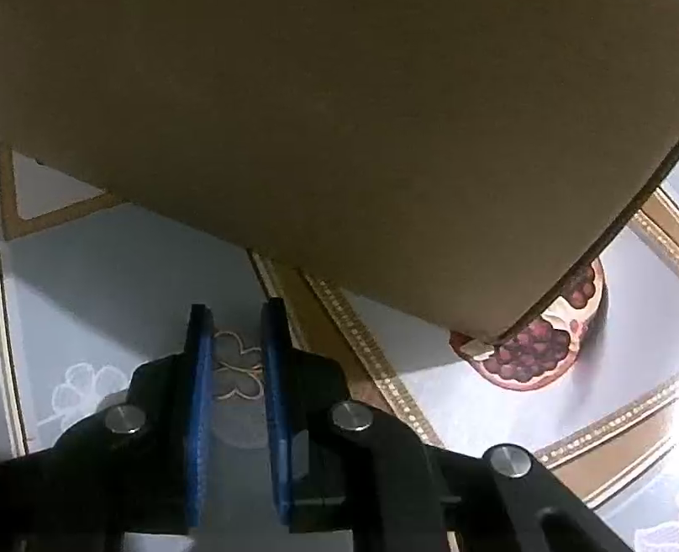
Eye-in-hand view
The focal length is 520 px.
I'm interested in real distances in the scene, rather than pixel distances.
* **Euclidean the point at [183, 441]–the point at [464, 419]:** 73 millimetres
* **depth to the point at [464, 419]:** 126 millimetres
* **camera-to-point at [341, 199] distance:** 102 millimetres
